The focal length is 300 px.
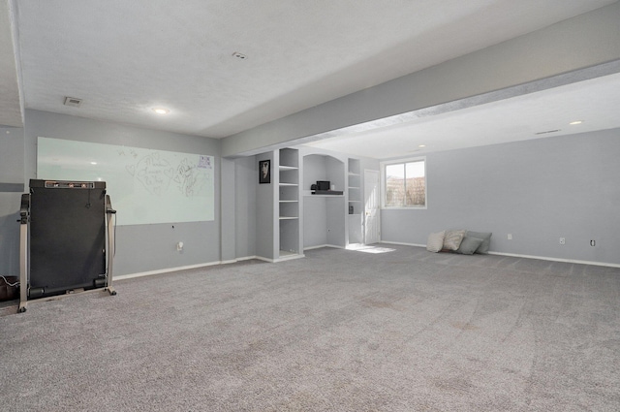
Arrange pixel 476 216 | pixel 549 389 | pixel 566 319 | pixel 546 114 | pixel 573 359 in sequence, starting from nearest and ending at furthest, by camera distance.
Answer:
pixel 549 389
pixel 573 359
pixel 566 319
pixel 546 114
pixel 476 216

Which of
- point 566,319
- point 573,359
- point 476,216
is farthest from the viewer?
point 476,216

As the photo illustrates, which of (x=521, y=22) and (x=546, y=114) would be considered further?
(x=546, y=114)

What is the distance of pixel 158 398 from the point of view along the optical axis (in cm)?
169

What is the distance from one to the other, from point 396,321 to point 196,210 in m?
4.01

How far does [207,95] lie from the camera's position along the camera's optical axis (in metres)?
3.47

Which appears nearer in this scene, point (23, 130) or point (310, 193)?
point (23, 130)

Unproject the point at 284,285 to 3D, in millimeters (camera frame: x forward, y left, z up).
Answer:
(4059, 352, -1090)

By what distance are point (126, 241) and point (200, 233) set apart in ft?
3.87

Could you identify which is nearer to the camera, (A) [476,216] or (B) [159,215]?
(B) [159,215]

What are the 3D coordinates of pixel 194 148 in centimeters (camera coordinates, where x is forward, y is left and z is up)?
(542, 212, 105)

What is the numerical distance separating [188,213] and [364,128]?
11.4 ft

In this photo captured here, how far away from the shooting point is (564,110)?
13.5ft

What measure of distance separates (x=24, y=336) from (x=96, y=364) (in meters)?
1.05

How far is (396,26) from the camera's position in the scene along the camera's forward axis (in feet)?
7.06

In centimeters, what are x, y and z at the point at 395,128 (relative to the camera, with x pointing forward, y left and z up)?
(496, -144, 130)

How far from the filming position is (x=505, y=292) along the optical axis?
371cm

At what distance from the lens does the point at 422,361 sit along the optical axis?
209cm

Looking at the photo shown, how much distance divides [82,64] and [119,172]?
2.23 m

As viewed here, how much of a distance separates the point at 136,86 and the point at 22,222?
6.29 ft

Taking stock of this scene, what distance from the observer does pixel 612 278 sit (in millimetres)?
4332

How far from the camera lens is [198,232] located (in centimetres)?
541

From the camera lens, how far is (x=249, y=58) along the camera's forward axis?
262 centimetres
